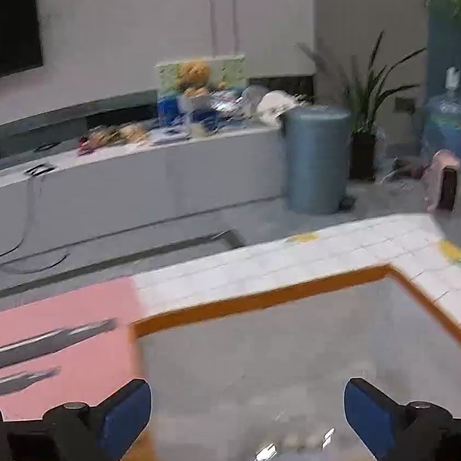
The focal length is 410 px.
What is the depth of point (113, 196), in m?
1.375
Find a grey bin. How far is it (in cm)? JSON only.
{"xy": [316, 132], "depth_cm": 134.7}
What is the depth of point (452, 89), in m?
1.796
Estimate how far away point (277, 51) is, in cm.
155.7
